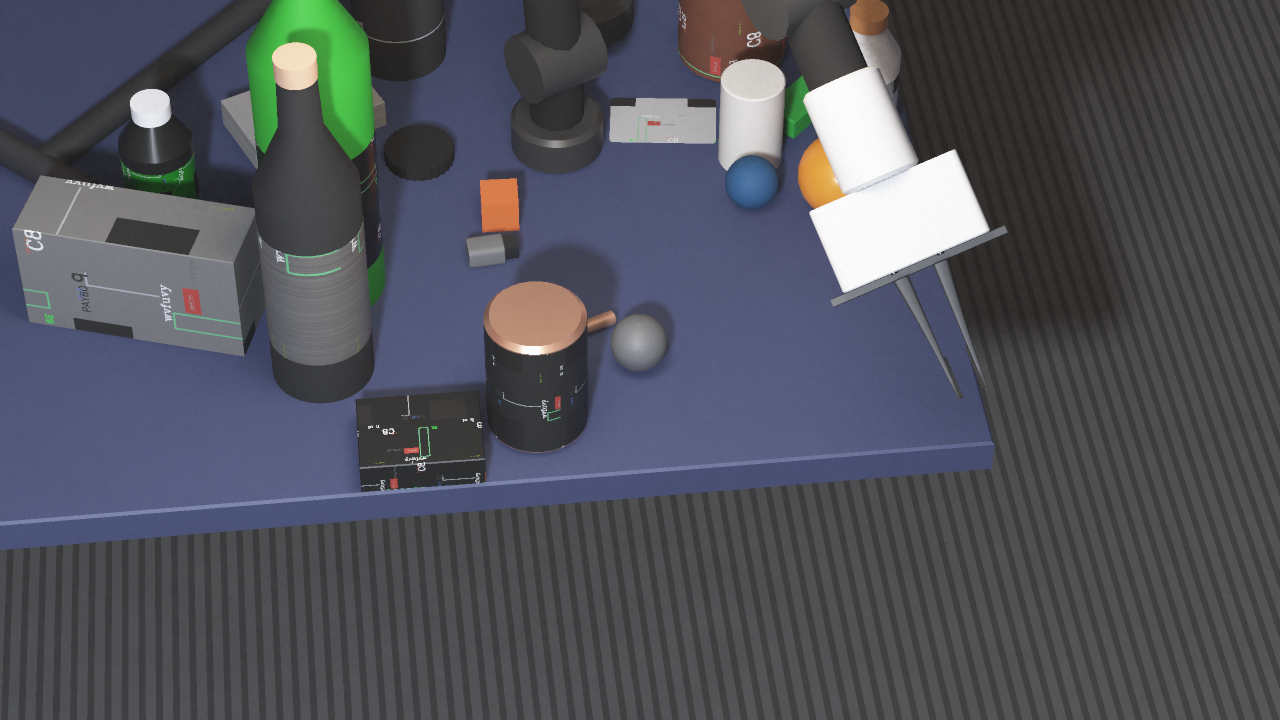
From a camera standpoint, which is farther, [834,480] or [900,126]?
[834,480]

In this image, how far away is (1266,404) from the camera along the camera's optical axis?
125.11 inches

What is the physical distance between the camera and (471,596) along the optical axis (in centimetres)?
299.0

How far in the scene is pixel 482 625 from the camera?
2964 millimetres

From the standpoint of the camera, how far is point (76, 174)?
2.416 metres

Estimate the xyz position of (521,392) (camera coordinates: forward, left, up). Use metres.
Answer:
(2.198, 0.084, -0.023)

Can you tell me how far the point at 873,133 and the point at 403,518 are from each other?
3.629 feet

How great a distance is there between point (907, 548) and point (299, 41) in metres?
1.086

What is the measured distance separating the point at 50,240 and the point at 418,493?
333 mm

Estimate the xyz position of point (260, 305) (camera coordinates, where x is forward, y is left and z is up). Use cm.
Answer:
(233.5, 28.7, 4.1)

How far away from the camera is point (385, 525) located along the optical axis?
3.053 metres

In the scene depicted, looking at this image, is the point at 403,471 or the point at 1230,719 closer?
the point at 403,471

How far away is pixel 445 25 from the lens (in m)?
2.589

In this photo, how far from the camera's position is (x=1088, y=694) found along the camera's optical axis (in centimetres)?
291.0

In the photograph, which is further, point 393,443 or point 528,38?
point 528,38

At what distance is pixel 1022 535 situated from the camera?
3050 millimetres

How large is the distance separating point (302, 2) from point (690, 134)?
441mm

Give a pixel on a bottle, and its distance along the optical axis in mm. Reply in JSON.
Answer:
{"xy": [157, 148], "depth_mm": 2336}

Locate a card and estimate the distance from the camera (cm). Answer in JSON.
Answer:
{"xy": [663, 120], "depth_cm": 250.5}
